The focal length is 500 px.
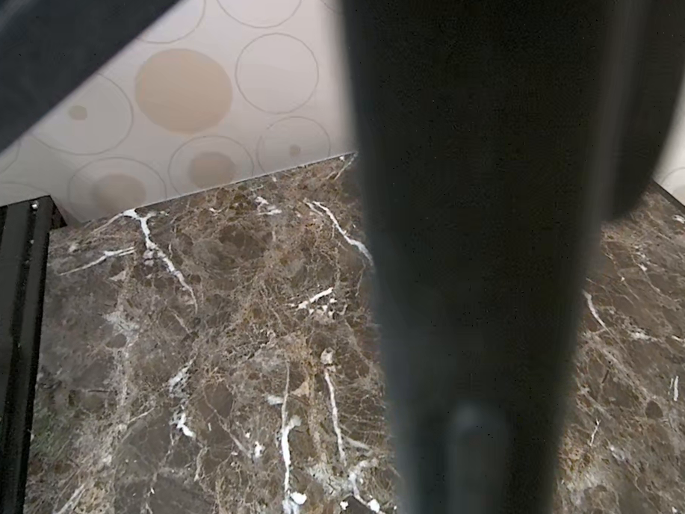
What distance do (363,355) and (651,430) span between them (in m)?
0.269

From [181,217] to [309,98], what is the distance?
0.221m

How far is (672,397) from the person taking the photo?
1.341 ft

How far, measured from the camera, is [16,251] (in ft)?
2.160

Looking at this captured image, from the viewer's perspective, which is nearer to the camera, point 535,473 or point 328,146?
point 535,473

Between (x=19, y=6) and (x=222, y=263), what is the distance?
21.69 inches

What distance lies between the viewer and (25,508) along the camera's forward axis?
1.506ft

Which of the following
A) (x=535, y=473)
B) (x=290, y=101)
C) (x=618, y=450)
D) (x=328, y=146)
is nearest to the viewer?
(x=535, y=473)

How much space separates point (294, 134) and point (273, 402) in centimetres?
39.2

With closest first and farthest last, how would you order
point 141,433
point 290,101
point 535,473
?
point 535,473 → point 141,433 → point 290,101

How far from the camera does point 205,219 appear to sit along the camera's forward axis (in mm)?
662

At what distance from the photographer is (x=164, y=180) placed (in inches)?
29.58

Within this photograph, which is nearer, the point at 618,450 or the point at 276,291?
the point at 618,450

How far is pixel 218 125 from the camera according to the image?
72.0cm

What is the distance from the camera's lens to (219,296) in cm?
57.3

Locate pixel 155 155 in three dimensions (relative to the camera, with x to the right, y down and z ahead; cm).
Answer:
(-22.4, -12.6, 72.5)

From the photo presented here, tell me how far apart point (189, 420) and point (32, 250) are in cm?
30.1

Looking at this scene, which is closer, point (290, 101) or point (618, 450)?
point (618, 450)

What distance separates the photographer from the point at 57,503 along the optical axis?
456 mm

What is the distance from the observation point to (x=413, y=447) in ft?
0.177

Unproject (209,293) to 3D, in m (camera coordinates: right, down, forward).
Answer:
(-0.126, 0.032, 0.580)

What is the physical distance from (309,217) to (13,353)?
28.9cm

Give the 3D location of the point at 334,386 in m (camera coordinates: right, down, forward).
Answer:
(-0.001, 0.108, 0.479)
